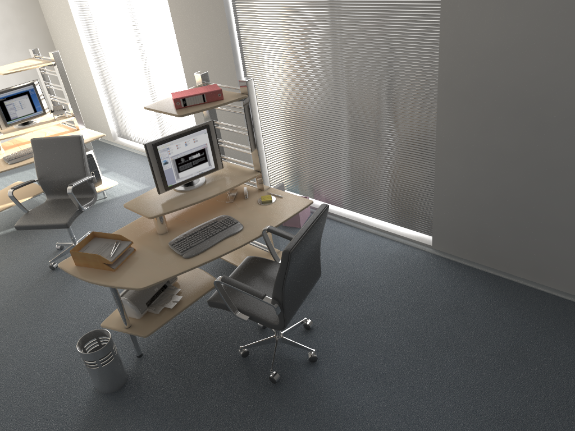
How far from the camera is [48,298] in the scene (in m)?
4.13

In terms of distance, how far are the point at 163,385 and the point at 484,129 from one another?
8.73 feet

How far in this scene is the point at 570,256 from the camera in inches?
129

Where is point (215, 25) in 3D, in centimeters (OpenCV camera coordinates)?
(-65, -171, 449)

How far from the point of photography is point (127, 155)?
21.6ft

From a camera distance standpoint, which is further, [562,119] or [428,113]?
[428,113]

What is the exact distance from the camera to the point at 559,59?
277 centimetres

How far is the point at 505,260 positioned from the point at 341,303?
123 centimetres

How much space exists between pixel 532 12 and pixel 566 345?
199cm

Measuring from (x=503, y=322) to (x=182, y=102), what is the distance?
2555 millimetres

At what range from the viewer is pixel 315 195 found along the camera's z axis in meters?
4.77

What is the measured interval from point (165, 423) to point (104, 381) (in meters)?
0.51

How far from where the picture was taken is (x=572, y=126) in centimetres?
289

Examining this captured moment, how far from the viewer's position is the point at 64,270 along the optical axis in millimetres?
3150

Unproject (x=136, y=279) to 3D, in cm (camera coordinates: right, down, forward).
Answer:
(-90, 38, 297)

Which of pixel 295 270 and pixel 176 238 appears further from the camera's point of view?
pixel 176 238

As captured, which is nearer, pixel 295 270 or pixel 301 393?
pixel 295 270

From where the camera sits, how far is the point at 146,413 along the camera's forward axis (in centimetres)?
302

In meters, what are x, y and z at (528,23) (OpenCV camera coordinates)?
(1.35, -1.08, 2.80)

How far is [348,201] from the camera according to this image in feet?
14.8

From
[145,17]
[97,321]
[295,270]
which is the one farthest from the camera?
[145,17]

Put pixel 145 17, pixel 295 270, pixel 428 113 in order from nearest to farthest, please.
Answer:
1. pixel 295 270
2. pixel 428 113
3. pixel 145 17

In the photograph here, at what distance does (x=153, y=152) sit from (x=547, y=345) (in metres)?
2.79
